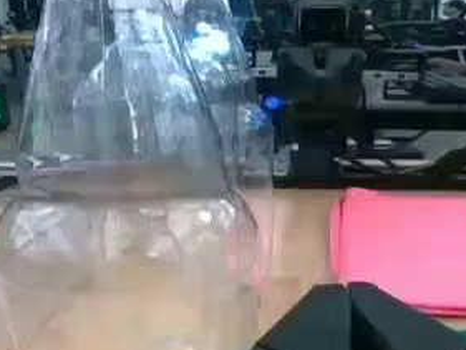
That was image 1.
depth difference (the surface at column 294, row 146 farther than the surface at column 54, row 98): 20.4 in
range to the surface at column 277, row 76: 22.3 in
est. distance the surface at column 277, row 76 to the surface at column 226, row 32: 7.0 in
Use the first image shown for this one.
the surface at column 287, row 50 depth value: 21.9 in
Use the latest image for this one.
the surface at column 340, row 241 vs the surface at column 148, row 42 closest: The surface at column 148, row 42
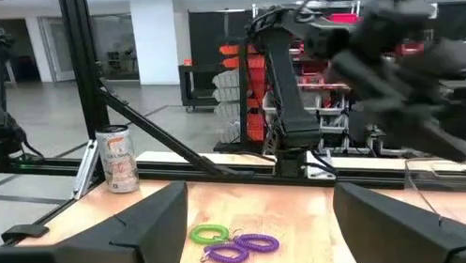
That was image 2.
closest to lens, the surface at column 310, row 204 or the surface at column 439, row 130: The surface at column 439, row 130
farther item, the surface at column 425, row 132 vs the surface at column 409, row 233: The surface at column 425, row 132
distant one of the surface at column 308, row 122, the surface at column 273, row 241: The surface at column 308, row 122
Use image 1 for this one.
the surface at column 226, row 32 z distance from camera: 15.6 in
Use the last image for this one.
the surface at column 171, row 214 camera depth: 3.4 in
